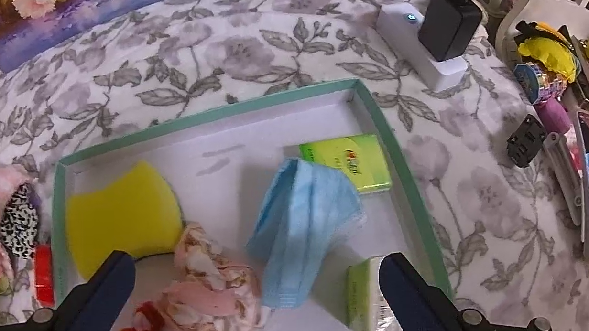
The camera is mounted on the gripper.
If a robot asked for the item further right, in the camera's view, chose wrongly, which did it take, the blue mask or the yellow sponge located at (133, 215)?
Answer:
the yellow sponge
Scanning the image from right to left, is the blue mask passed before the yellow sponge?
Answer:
yes
